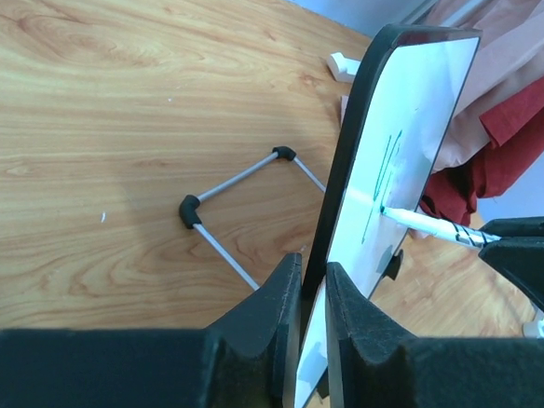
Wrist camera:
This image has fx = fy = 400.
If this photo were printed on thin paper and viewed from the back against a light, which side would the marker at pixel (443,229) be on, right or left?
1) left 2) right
1)
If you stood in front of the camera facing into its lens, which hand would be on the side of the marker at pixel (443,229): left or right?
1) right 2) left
2)
